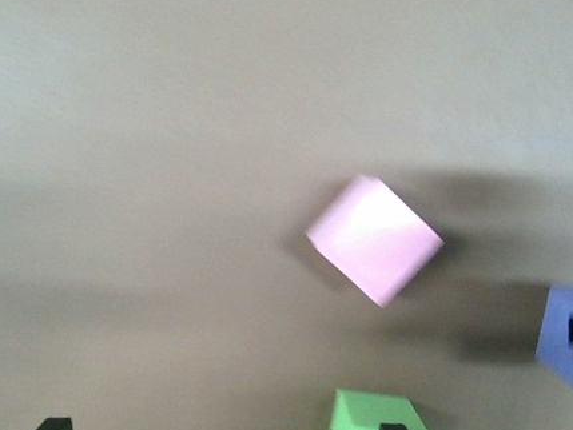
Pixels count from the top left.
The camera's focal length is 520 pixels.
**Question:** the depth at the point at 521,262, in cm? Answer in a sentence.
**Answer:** The range from the camera to the point at 521,262 is 42.8 cm.

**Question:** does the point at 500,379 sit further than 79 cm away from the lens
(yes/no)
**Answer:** no

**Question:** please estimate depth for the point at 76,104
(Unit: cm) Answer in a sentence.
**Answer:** Relative to the camera, the point at 76,104 sits at a depth of 38.8 cm.

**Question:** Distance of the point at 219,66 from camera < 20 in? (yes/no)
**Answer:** yes

